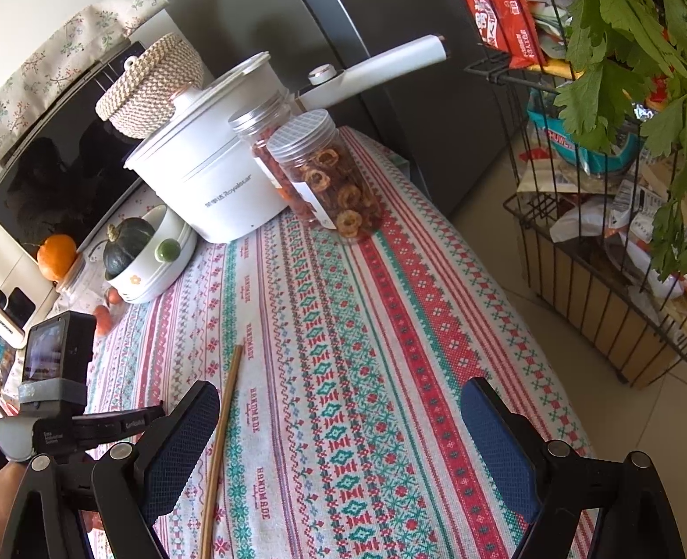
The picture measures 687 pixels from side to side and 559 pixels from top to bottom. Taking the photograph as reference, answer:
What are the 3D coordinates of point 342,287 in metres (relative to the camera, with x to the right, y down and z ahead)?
(-0.001, 0.007, 0.286)

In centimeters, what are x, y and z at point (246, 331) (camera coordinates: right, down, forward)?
(-9.6, 5.1, 30.7)

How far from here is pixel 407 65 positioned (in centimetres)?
33.8

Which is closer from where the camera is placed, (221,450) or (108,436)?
(108,436)

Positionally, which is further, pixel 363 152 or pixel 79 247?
pixel 79 247

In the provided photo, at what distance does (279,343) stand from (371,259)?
0.361ft

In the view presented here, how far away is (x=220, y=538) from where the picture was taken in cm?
17.5

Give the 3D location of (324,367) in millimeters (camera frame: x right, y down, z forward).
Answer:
(-14, 67, 242)

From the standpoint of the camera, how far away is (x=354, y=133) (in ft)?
1.606

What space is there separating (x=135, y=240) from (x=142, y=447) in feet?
1.424

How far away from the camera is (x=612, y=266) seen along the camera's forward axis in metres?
0.260

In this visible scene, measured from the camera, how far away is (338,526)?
157 mm

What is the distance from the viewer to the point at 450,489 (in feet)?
0.472

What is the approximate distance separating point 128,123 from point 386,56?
365 mm

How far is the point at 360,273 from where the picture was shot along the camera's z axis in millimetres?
286

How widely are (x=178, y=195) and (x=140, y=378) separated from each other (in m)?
0.236

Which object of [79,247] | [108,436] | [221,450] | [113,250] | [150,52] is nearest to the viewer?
[108,436]

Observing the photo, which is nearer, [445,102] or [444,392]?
[444,392]

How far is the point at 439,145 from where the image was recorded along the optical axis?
1.868 ft

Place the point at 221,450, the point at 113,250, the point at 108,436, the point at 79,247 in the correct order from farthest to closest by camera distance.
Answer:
the point at 79,247, the point at 113,250, the point at 221,450, the point at 108,436

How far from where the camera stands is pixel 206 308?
0.364 meters

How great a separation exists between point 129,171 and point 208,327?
0.441 metres

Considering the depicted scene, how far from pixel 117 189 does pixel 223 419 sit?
54.5 centimetres
